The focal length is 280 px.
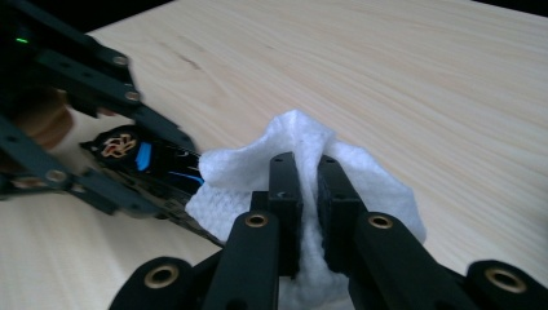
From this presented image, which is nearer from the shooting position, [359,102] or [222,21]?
[359,102]

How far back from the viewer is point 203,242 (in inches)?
6.90

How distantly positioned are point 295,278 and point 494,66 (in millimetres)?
306

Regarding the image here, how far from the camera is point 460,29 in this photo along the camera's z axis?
1.049 ft

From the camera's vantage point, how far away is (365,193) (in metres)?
0.097

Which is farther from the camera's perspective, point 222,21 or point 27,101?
point 222,21

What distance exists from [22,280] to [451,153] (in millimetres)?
294

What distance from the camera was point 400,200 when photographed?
0.313ft

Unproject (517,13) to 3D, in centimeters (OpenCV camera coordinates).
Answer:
(28.9, -16.8, 33.2)

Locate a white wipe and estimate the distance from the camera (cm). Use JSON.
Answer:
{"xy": [304, 160], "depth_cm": 10.1}

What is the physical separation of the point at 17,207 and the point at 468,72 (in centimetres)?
39.5

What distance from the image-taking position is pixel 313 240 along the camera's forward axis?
0.081 m

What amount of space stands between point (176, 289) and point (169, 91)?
0.264 m

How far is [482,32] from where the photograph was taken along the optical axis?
1.020ft

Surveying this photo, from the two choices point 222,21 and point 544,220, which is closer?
point 544,220

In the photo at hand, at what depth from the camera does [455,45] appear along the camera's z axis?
0.297m

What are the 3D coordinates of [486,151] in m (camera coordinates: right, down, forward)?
(0.156, -0.002, 0.204)

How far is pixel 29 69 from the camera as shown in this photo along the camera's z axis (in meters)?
0.137
